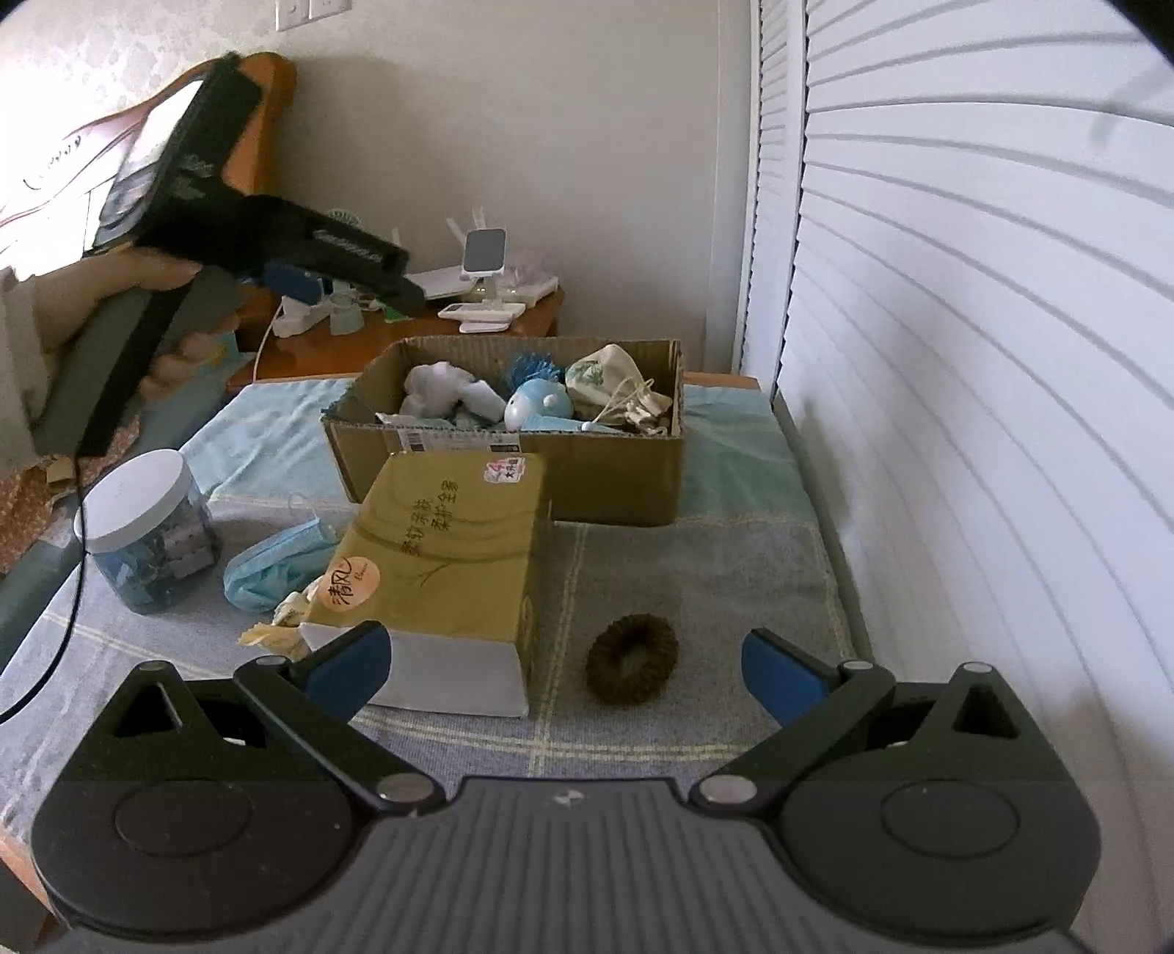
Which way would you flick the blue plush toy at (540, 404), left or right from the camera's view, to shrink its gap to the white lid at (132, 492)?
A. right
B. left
B
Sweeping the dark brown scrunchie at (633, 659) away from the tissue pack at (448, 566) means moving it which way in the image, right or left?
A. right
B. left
A
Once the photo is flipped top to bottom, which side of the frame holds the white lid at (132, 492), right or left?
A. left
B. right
A
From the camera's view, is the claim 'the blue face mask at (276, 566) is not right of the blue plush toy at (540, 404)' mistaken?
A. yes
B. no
B
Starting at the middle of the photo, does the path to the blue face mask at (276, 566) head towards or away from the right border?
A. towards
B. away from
B
